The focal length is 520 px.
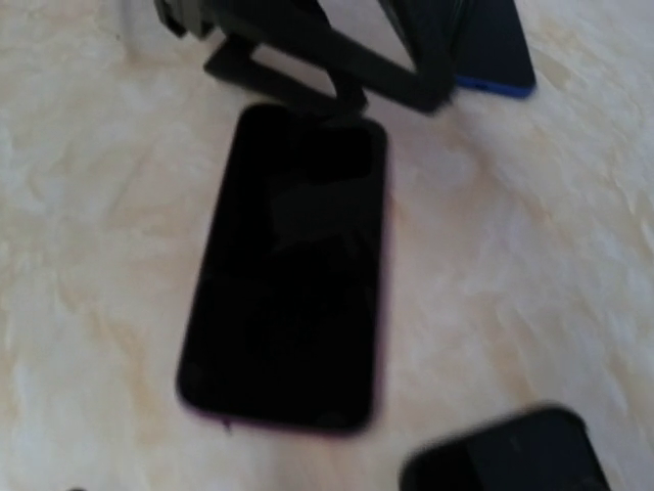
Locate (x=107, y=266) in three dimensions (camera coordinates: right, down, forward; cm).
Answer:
(-8.6, 0.8, 20.1)

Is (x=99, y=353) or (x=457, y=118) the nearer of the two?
(x=99, y=353)

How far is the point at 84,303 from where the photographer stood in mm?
192

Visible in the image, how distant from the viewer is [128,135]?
23.7 centimetres

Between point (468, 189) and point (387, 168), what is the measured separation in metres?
0.04

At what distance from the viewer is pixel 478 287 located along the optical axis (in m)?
0.22

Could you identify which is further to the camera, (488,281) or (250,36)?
(488,281)

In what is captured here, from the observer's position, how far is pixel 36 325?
18.4 cm

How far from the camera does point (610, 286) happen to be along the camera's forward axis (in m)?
0.23

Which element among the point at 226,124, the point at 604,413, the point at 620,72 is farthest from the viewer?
the point at 620,72

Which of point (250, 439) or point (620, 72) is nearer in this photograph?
point (250, 439)

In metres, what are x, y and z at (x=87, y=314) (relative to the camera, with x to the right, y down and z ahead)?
(-0.090, 0.026, 0.190)

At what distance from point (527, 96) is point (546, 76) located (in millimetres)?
30

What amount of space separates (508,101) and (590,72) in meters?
0.09

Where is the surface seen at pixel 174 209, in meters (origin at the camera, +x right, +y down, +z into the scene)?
(-0.064, -0.016, 0.219)

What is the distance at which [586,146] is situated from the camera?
27.7 centimetres

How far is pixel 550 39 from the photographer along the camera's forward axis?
1.081 ft

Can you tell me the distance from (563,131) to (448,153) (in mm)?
81

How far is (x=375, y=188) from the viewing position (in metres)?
0.23

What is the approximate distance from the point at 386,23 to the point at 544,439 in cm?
25.2

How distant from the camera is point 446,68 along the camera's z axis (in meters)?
0.16

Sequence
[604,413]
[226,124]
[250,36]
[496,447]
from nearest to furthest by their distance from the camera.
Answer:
[250,36] < [496,447] < [604,413] < [226,124]
